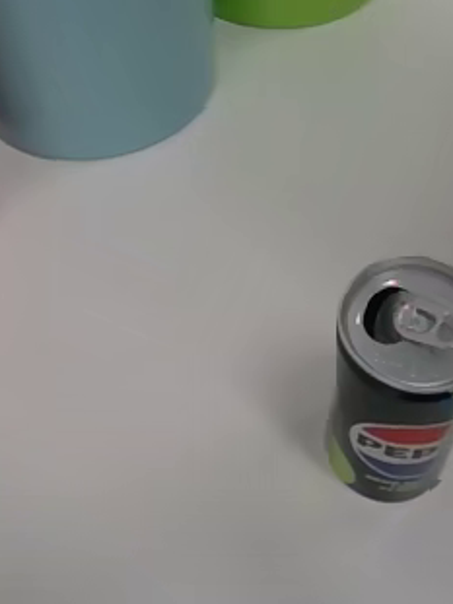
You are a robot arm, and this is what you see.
Which has the lower depth value, point (x=286, y=379) or point (x=385, y=348)?
Answer: point (x=385, y=348)
Please tell me the depth of point (x=115, y=597) as seen from the camera. In centimetres, please.
Answer: 30.9
How far back from the lens is point (x=150, y=195) in centimetres?
Answer: 42.6
How far off is point (x=201, y=467) from whoever took this picture in centimetres?
Answer: 33.5
What's the range from the camera to point (x=282, y=331) in centimetres?
Answer: 37.0
Depth reading at point (x=224, y=2) in centimetres?
Answer: 49.6
